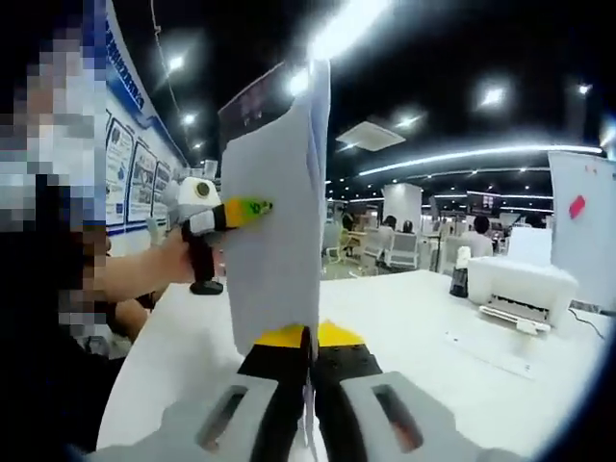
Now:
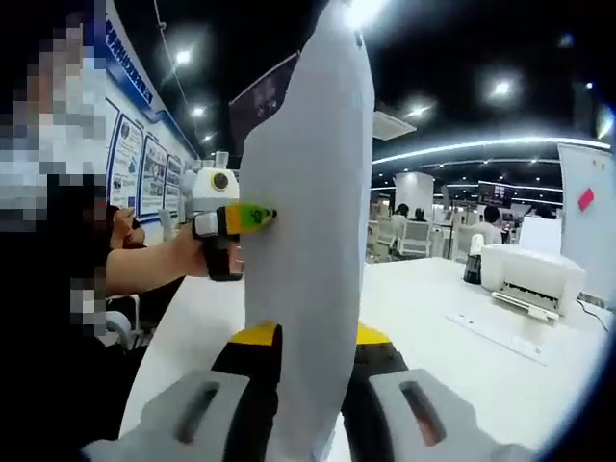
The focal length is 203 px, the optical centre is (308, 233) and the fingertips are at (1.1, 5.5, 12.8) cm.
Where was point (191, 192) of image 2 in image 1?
[175, 201]
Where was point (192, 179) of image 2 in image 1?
[176, 188]
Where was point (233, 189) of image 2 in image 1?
[214, 196]
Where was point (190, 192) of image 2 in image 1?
[174, 200]
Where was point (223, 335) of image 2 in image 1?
[204, 343]
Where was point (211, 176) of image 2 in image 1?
[194, 185]
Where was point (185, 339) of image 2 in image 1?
[167, 346]
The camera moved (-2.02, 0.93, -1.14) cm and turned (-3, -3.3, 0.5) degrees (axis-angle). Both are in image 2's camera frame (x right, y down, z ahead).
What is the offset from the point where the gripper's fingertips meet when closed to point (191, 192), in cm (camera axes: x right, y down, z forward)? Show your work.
In image 1: (175, 201)
Lens distortion: too large to triangulate
Estimated depth ≈ 23.1 cm
Right of the camera ≈ -15.5 cm
Down from the camera ≈ -5.4 cm
From the fingertips = (right, down, depth) - fingertips = (-15.5, -5.4, 23.1) - (1.1, 5.5, 12.8) = (-16.6, -10.9, 10.3) cm
Would the fingertips close on that exact spot? no
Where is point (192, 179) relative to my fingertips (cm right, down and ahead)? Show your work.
In image 1: (176, 188)
Lens distortion: too large to triangulate
Estimated depth ≈ 23.9 cm
Right of the camera ≈ -16.1 cm
Down from the camera ≈ -7.5 cm
From the fingertips = (right, down, depth) - fingertips = (-16.1, -7.5, 23.9) - (1.1, 5.5, 12.8) = (-17.2, -13.0, 11.1) cm
Would the fingertips close on that exact spot? no
